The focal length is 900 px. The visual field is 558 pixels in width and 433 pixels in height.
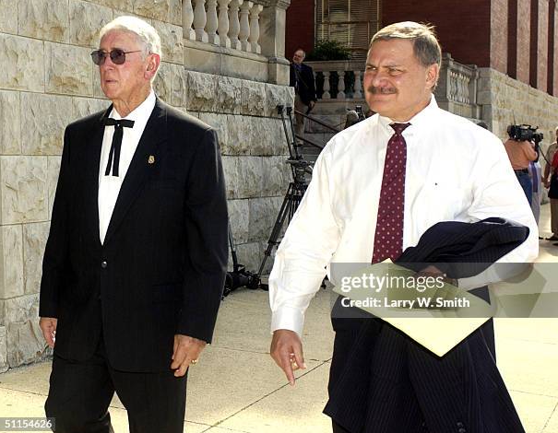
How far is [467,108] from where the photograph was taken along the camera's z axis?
883 inches

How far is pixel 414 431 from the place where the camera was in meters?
3.11

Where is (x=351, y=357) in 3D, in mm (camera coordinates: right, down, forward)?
(260, 506, 3230)

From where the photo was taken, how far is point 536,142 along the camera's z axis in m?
14.6

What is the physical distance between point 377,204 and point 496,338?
5004 mm

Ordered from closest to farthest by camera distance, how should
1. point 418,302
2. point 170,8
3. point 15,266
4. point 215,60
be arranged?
point 418,302, point 15,266, point 170,8, point 215,60

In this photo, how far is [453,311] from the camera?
2954 millimetres

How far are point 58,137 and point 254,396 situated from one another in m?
2.46

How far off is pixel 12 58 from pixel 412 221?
13.2ft

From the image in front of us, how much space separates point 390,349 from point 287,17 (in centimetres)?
2262

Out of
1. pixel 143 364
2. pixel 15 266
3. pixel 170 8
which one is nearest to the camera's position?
pixel 143 364

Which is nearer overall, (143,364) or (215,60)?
(143,364)

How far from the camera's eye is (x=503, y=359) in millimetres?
7182

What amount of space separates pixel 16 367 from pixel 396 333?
159 inches

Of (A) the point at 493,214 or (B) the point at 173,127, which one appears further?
(B) the point at 173,127

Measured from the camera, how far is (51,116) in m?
6.69

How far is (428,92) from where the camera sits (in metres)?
3.39

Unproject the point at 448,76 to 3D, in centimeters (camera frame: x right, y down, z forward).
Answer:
(386, -318, 2056)

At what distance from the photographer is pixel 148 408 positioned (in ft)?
11.6

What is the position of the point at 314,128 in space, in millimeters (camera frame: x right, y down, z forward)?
(771, -1938, 19908)

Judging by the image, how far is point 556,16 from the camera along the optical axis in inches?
1367

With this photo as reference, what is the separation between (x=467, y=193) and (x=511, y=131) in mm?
10116
